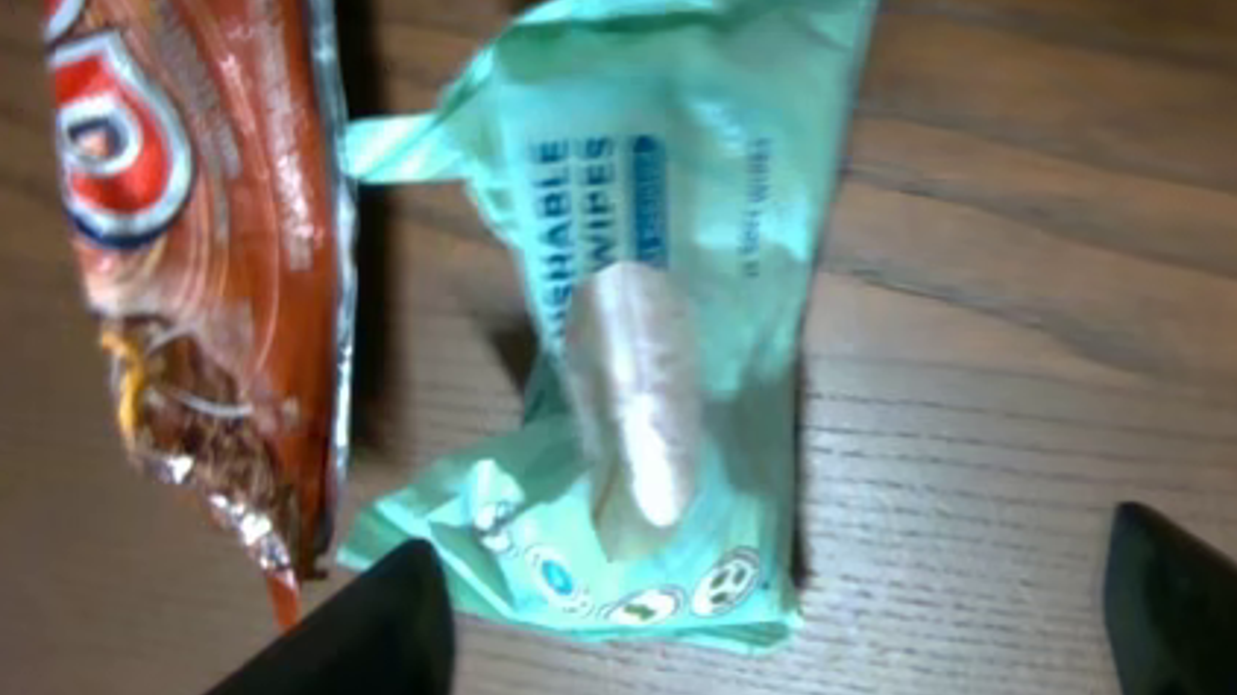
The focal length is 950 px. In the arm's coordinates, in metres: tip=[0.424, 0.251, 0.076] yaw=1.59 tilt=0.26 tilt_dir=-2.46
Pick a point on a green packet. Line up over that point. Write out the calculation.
Green packet: at (631, 127)
Spot straight below the gripper: (824, 347)
Gap right in the picture ≈ -0.023 m
Gap up in the picture ≈ 0.043 m
Picture right, in the arm's axes = (cos(yaw), sin(yaw)) = (cos(1.59), sin(1.59)) = (-0.019, 1.000)
Picture up, in the arm's axes = (-sin(yaw), cos(yaw)) = (-1.000, -0.019)
Move = gap right × picture right + gap up × picture up = -0.023 × (-0.019, 1.000) + 0.043 × (-1.000, -0.019) = (-0.043, -0.024) m
New position = tip + move = (0.424, 0.251) + (-0.043, -0.024) = (0.381, 0.227) m
Length of the move = √((-0.043)² + (-0.024)²) = 0.049 m
Lined up already (within 0.02 m)? 0.049 ≥ 0.02, so no
